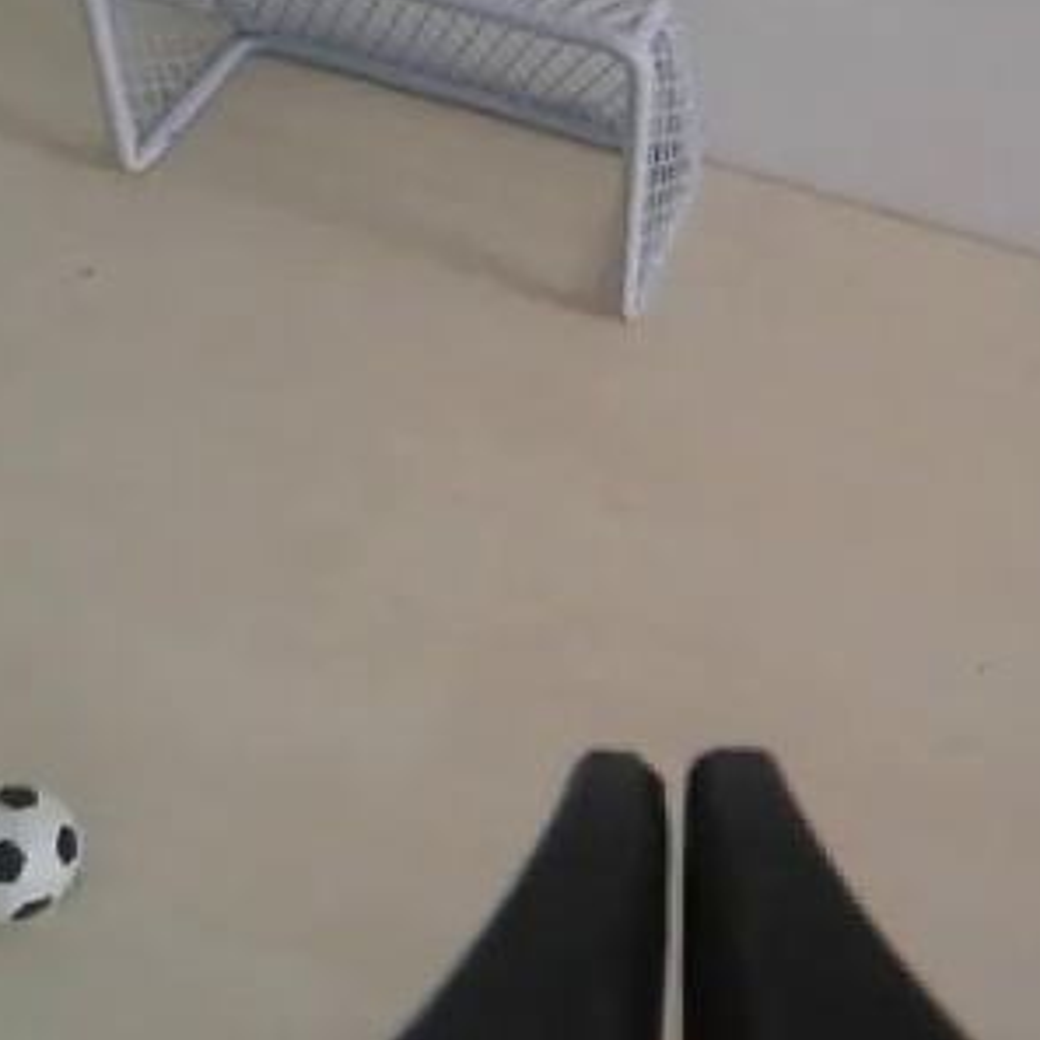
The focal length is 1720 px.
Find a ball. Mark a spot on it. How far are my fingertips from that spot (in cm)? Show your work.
Where the fingertips would meet: at (689, 868), depth ≈ 12.0 cm
Ball: at (8, 849), depth ≈ 44.0 cm
Forward = object depth - fingertip depth = 44.0 - 12.0 = 32.0 cm
Right of the fingertips ≈ -17.4 cm
Down from the fingertips ≈ 7.9 cm
Distance = sqrt(forward^2 + right^2 + down^2) = sqrt(32.0^2 + (-17.4)^2 + 7.9^2) = 37.3 cm
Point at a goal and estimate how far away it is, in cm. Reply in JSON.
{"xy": [569, 36], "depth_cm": 52.1}
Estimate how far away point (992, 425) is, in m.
0.602
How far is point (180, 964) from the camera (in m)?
0.457
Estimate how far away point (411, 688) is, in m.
0.516
